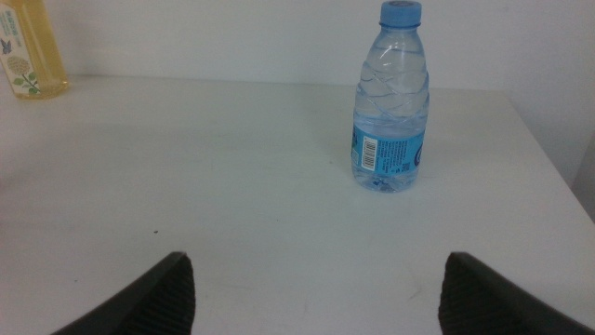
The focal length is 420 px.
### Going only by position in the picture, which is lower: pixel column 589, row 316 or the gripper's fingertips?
In the picture, pixel column 589, row 316 appears lower than the gripper's fingertips.

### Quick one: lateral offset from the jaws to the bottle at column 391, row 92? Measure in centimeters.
Best guess: 6.7cm to the right.

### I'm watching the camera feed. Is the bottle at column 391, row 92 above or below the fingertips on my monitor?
The bottle at column 391, row 92 appears above the fingertips in the photo.

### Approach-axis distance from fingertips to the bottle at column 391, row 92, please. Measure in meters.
About 0.232m.

